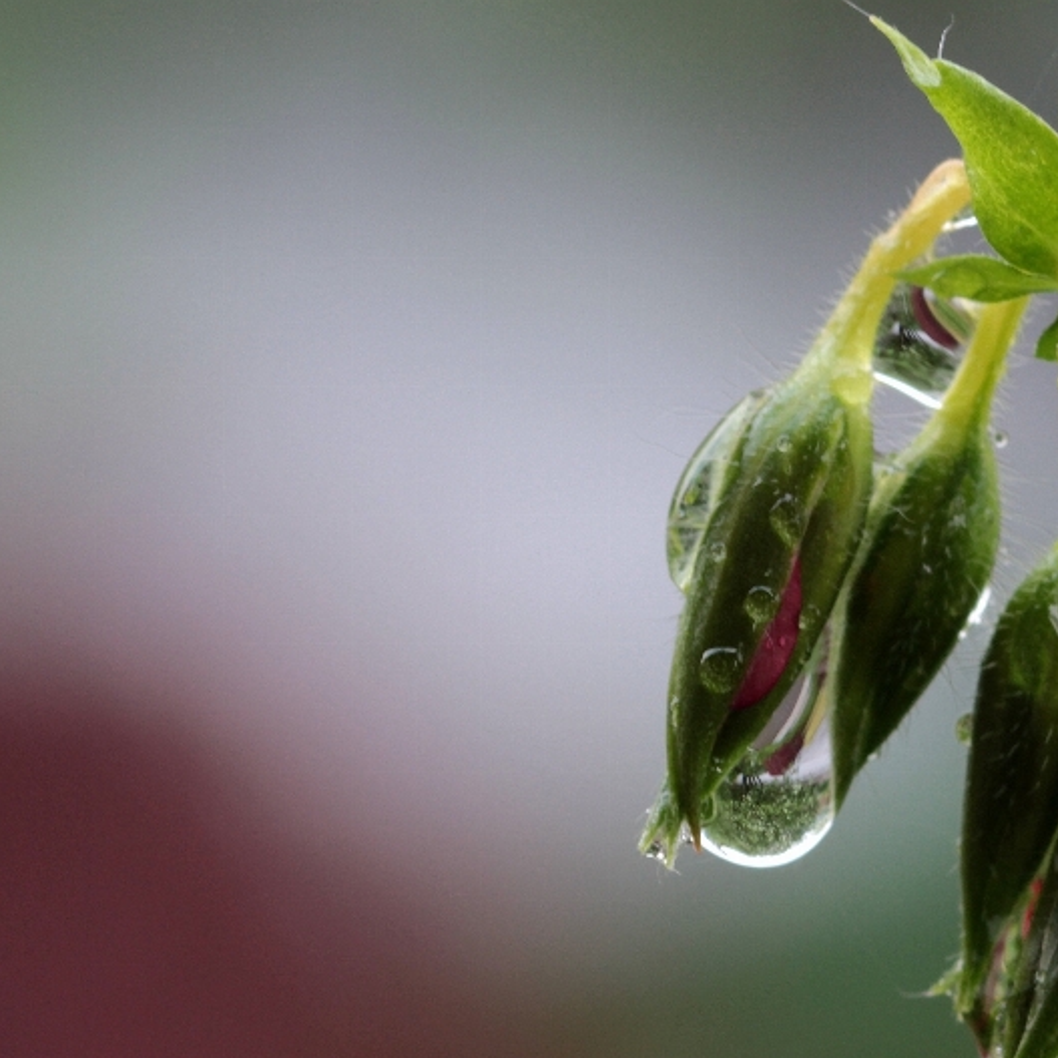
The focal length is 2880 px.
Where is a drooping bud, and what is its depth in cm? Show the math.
Location: (920, 559)
Endpoints: (840, 800), (1012, 302)
Apparent size = √((1012 − 840)² + (800 − 302)²) = 527 px
Real size ≈ 1.4 cm
Depth = focal length × real size ÷ apparent size = 2880 × 1.4 ÷ 527 = 7.7 cm
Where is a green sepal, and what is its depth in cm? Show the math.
Location: (759, 569)
Endpoints: (667, 858), (828, 380)
Apparent size = √((828 − 667)² + (858 − 380)²) = 504 px
Real size ≈ 1.3 cm
Depth = focal length × real size ÷ apparent size = 2880 × 1.3 ÷ 504 = 7.4 cm
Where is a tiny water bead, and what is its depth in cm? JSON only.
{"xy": [779, 785], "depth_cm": 7.5}
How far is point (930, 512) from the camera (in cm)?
7.4
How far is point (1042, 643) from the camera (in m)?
0.072
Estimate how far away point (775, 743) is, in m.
0.074
